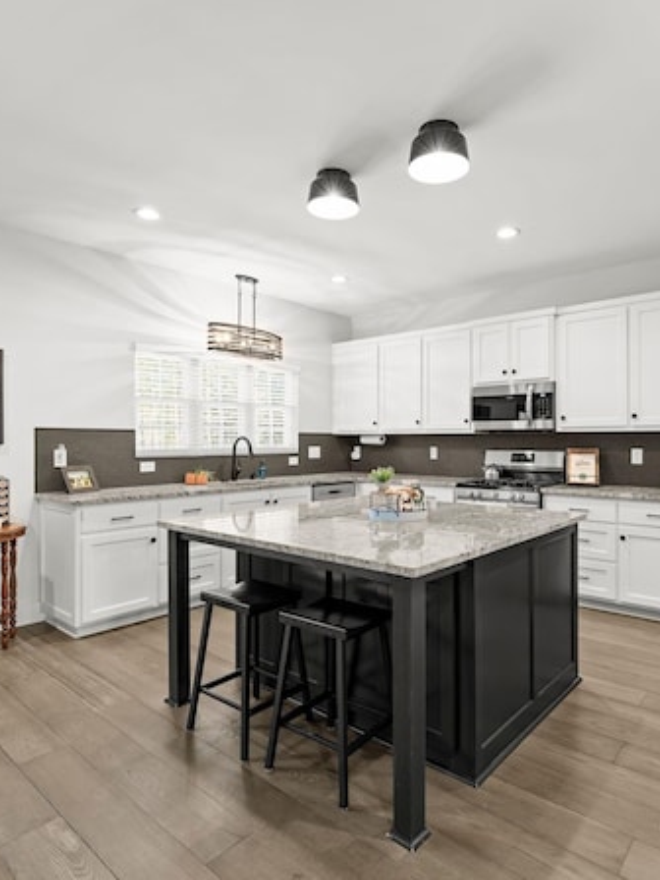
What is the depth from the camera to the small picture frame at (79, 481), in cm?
420.7
